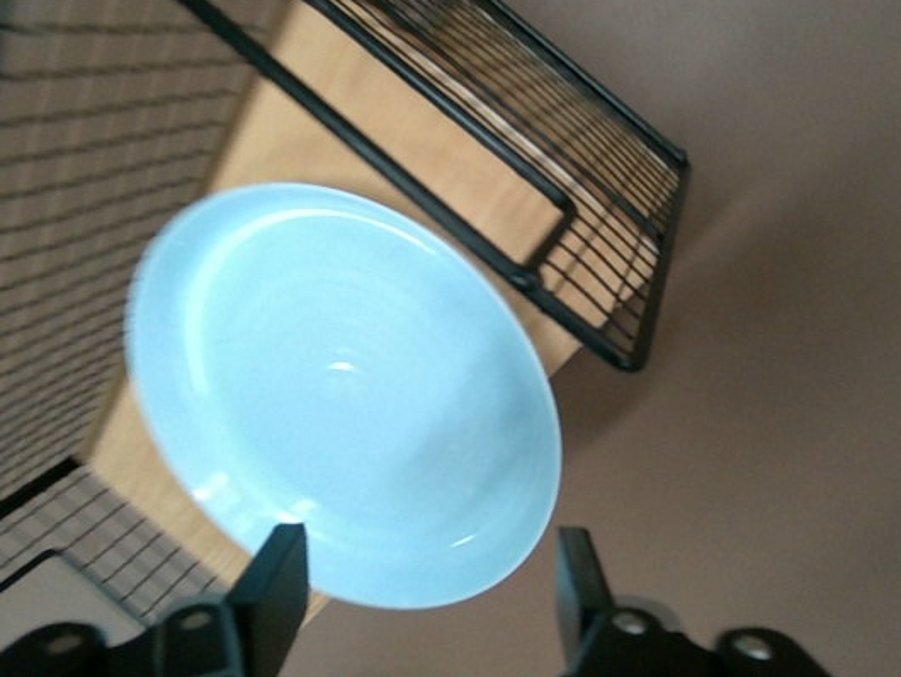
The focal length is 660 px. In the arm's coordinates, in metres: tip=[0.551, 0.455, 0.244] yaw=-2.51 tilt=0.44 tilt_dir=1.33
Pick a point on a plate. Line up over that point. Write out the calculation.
Plate: at (334, 373)
Spot straight below the gripper: (520, 412)
Gap right in the picture ≈ -0.082 m
Gap up in the picture ≈ -0.003 m
Picture right, in the arm's axes = (cos(yaw), sin(yaw)) = (cos(-2.51), sin(-2.51)) = (-0.807, -0.590)
Picture up, in the arm's axes = (-sin(yaw), cos(yaw)) = (0.590, -0.807)
Move = gap right × picture right + gap up × picture up = -0.082 × (-0.807, -0.590) + (-0.003) × (0.590, -0.807) = (0.064, 0.051) m
Target = tip + move = (0.551, 0.455) + (0.064, 0.051) = (0.615, 0.506) m
Length of the move = √(0.064² + 0.051²) = 0.082 m
Lined up before the move (within 0.02 m)? 0.082 ≥ 0.02, so no
